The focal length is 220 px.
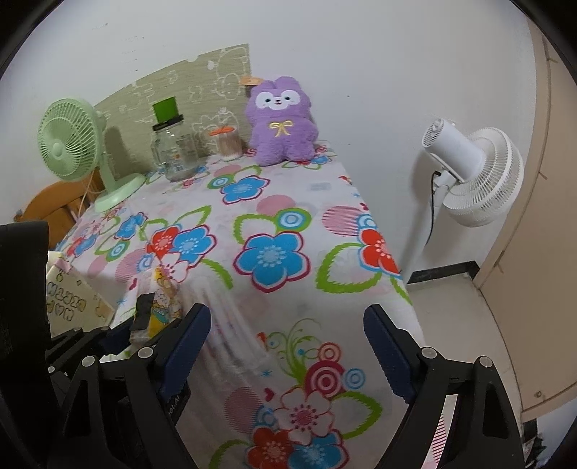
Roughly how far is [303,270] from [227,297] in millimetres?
78

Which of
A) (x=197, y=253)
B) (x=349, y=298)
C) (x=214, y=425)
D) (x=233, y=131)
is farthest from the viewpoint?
(x=233, y=131)

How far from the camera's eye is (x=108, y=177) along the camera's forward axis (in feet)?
1.406

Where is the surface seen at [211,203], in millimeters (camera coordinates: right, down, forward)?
(-120, -71, 338)

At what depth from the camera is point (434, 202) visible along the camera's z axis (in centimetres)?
47.7

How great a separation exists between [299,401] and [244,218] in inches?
8.99

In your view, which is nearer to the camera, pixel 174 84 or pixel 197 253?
pixel 197 253

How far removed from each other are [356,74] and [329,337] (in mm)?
567

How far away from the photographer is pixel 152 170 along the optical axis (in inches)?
21.72

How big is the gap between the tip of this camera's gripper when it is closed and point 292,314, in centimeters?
5.7

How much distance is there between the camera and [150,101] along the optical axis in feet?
1.358

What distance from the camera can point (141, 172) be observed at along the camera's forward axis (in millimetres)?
552

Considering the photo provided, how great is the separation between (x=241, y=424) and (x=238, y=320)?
0.295ft

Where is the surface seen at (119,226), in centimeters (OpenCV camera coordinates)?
(-32.4, -4.1, 34.2)

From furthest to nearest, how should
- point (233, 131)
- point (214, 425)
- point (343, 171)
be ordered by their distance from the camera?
point (233, 131)
point (343, 171)
point (214, 425)

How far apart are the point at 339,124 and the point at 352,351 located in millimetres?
534

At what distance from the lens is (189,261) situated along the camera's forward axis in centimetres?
24.4

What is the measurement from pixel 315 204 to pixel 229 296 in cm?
17.1

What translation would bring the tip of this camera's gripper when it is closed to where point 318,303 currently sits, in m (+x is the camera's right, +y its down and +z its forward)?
(0.026, 0.012, 0.057)

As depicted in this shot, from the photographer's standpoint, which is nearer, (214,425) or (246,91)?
(214,425)

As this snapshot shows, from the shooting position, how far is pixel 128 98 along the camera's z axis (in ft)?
1.278

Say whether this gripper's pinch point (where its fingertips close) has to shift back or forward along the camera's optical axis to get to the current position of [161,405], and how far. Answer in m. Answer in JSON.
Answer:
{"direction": "back", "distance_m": 0.083}

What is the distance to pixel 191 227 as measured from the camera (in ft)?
0.970

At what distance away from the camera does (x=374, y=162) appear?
1.869 feet

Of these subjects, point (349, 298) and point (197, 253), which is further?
point (197, 253)

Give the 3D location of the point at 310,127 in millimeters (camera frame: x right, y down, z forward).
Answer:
(48, -240, 399)

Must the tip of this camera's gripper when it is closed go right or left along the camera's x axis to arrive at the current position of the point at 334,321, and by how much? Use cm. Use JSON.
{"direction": "right", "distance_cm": 3.8}
